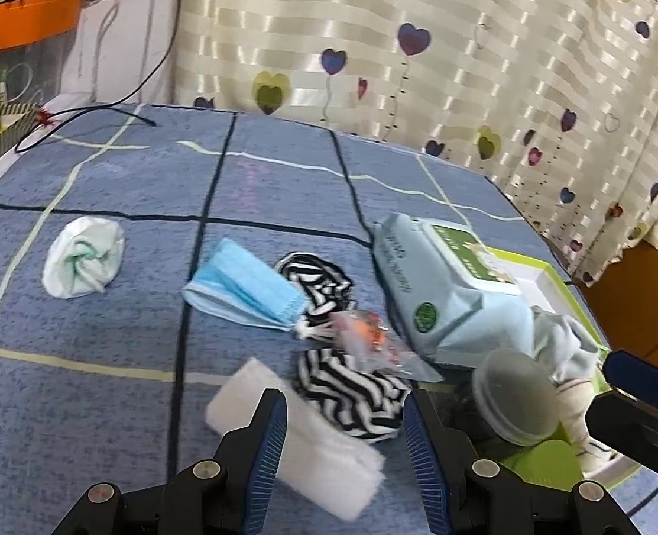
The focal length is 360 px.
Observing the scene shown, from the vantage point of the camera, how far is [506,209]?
583 millimetres

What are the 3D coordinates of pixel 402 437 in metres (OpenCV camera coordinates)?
(0.048, 0.110, 0.216)

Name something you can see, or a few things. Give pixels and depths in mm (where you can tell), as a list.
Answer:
- clear round lid (515,399)
- blue face mask (241,288): 244 mm
- pale green-and-white rolled cloth (83,258): 205 mm
- blue checked bedspread (47,413): 156 mm
- folded white cloth (296,442): 179 mm

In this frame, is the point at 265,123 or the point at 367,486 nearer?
the point at 367,486

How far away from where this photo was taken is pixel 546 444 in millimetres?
174

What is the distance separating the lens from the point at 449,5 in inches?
20.16

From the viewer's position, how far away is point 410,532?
169mm

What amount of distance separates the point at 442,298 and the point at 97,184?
1.154 feet

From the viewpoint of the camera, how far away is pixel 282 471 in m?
0.171

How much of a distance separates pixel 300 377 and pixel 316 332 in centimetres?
4.4

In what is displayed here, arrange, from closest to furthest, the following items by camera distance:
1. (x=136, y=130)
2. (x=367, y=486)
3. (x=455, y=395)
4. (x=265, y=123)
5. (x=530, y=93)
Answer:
(x=367, y=486) → (x=455, y=395) → (x=136, y=130) → (x=265, y=123) → (x=530, y=93)

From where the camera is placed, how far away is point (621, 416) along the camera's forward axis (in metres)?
0.087

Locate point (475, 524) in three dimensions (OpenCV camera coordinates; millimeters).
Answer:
(31, 54, 59)

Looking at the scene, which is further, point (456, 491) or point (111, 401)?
point (111, 401)

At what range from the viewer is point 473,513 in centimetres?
6.2

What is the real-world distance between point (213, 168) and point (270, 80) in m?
0.252

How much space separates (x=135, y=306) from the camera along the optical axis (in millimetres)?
234

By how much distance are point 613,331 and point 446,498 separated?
121.3 cm
